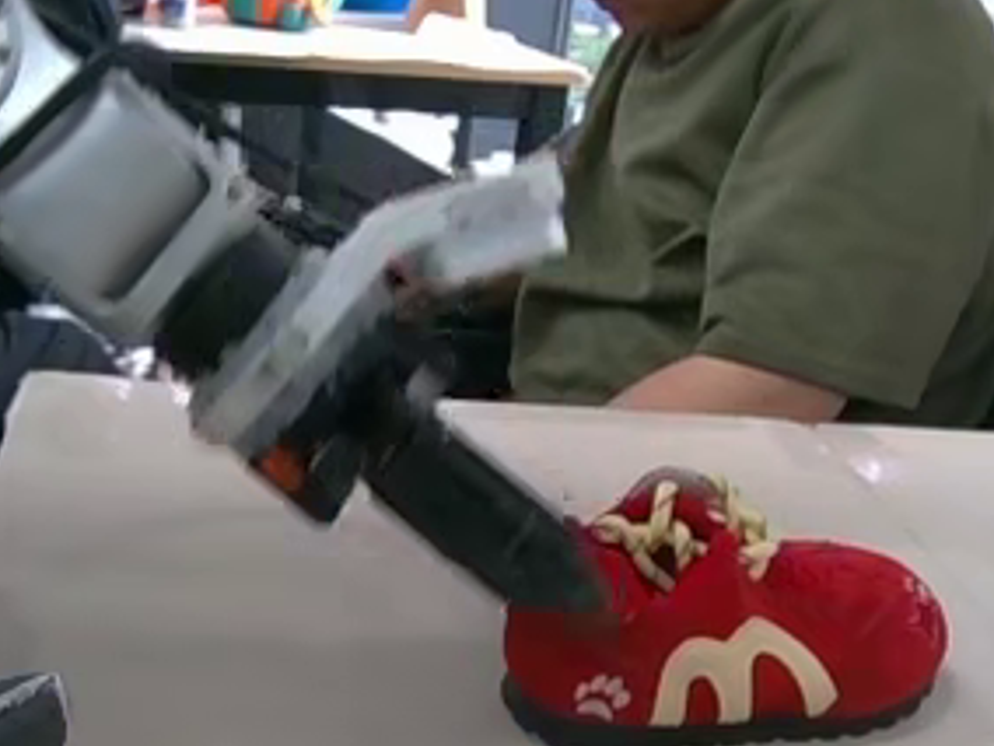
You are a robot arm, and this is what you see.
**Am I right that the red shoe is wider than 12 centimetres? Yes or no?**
No.

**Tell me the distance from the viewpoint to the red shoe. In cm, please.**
39.7

